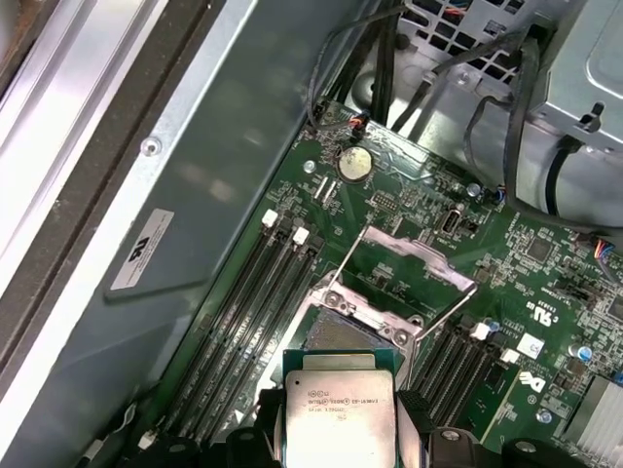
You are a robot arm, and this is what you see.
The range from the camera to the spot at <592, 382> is 0.226 m.
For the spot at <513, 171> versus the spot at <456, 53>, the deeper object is the spot at <456, 53>.
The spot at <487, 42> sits 0.217 m from the camera.
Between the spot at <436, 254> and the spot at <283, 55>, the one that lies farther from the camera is the spot at <436, 254>.
